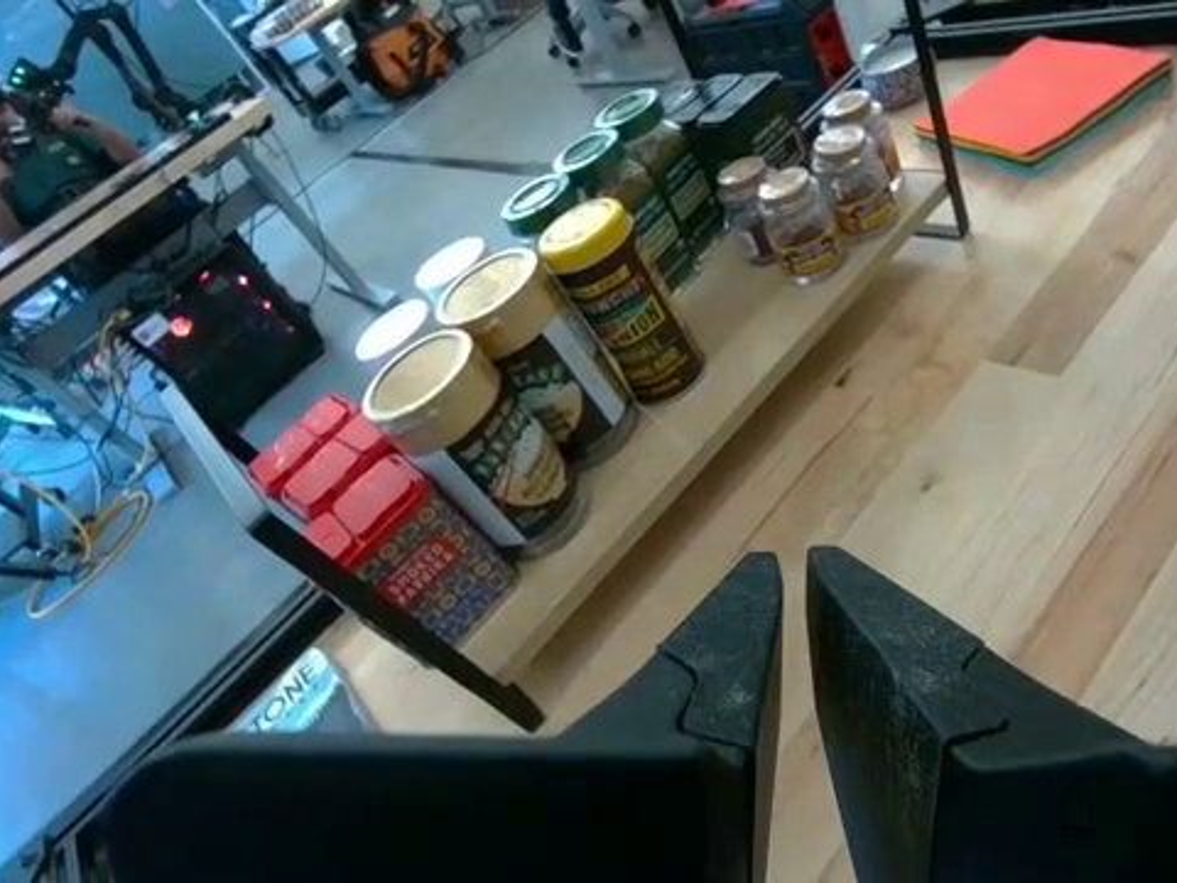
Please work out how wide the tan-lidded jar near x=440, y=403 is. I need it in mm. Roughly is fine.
52 millimeters

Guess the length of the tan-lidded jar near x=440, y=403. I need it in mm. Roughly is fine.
120 millimeters

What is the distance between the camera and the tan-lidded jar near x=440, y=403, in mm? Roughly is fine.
344 millimeters

